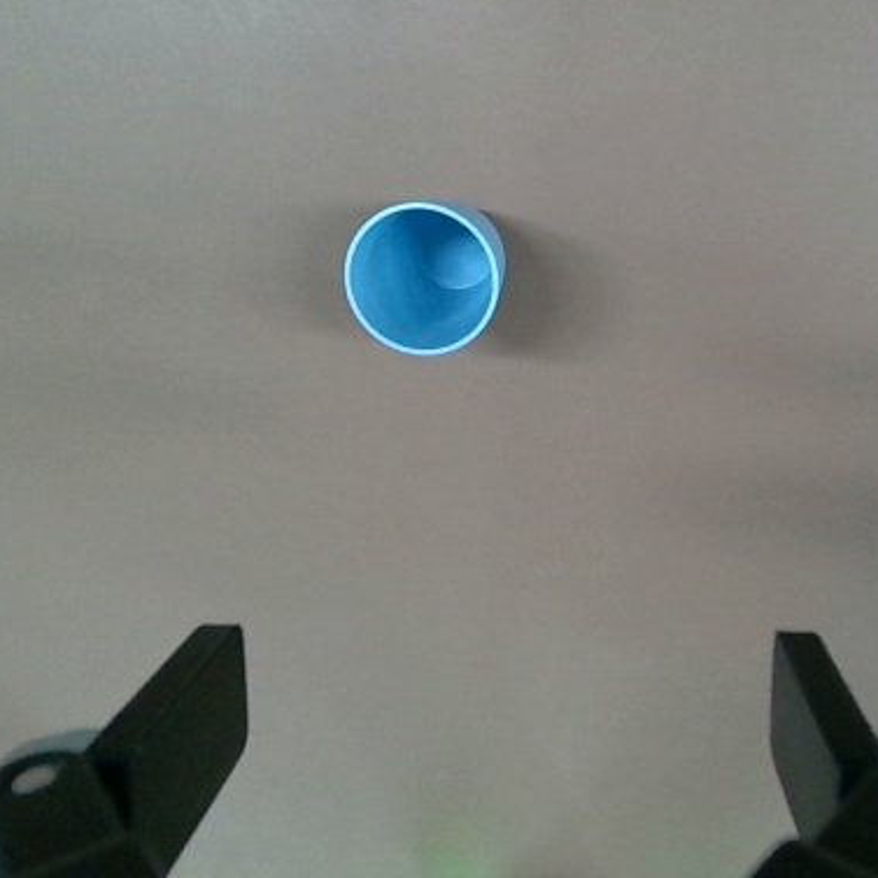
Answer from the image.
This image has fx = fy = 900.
How far is it from the fingertips to the cup? I need it in centimeters. Use a full sentence. -> Distance from the claw tips to the cup is estimated at 40.8 cm.
